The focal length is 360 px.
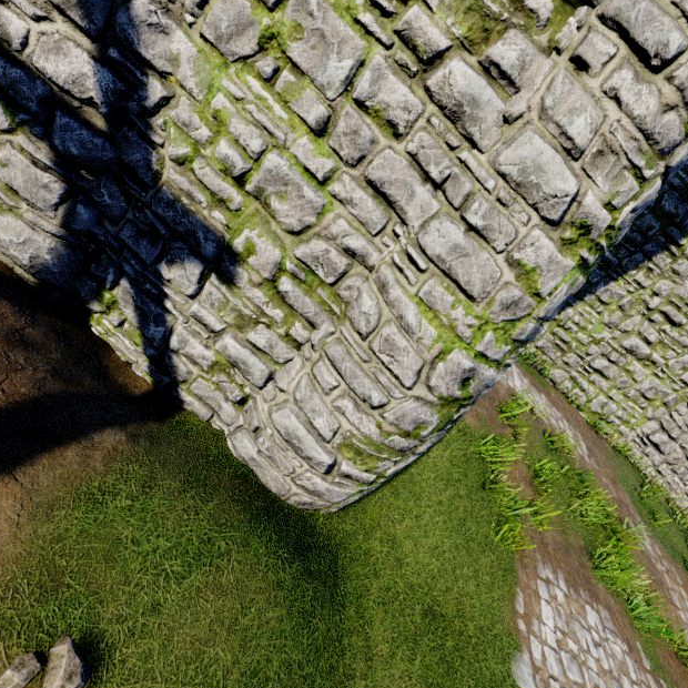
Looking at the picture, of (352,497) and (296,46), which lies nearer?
(296,46)

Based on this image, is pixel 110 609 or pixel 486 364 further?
pixel 486 364

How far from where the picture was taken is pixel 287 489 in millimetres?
3993

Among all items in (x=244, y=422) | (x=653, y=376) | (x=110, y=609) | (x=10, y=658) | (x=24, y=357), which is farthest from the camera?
(x=653, y=376)

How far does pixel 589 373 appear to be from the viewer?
11855 mm

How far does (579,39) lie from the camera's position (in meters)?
2.41

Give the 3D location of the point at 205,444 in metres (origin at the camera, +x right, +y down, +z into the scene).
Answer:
(-1.58, 1.14, 4.05)

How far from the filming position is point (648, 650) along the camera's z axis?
258 inches

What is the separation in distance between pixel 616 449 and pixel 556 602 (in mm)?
8849

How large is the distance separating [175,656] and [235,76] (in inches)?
173

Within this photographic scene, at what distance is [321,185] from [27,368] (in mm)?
3062

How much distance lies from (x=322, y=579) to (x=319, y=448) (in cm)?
141

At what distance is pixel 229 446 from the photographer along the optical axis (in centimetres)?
421

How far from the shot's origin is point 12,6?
282 cm

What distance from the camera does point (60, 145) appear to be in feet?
10.4

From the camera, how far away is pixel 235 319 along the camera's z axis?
365 cm

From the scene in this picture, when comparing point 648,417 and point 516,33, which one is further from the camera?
point 648,417

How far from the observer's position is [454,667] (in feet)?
13.0

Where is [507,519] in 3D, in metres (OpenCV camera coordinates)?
(2.66, 2.86, 5.85)

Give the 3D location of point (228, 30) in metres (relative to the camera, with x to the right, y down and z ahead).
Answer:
(-0.92, -2.48, 2.78)

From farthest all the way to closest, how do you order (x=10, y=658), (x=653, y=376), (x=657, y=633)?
(x=653, y=376)
(x=657, y=633)
(x=10, y=658)

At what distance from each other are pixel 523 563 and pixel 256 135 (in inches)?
267

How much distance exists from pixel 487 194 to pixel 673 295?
38.5ft
